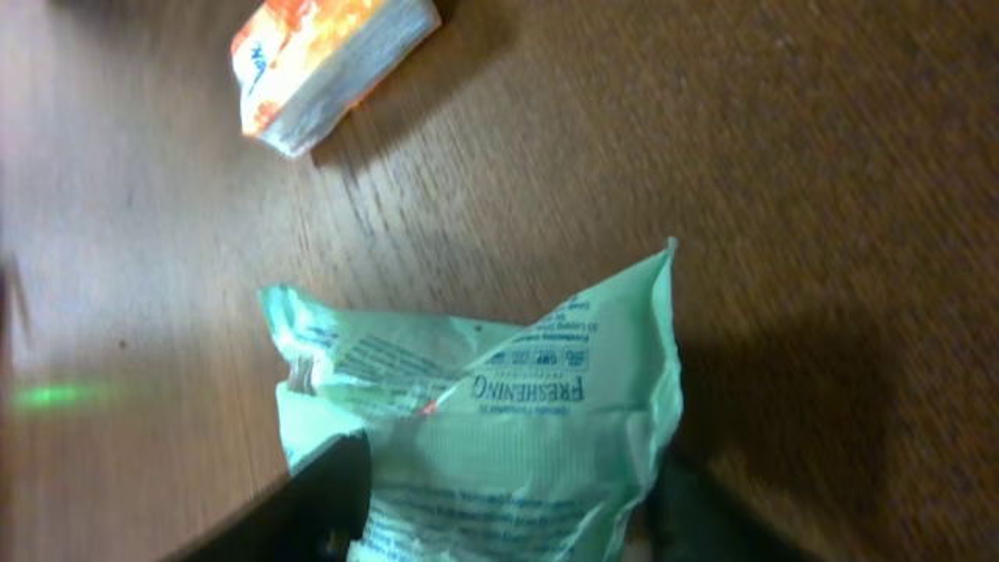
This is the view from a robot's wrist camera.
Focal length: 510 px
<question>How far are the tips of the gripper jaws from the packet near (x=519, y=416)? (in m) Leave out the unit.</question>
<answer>0.016</answer>
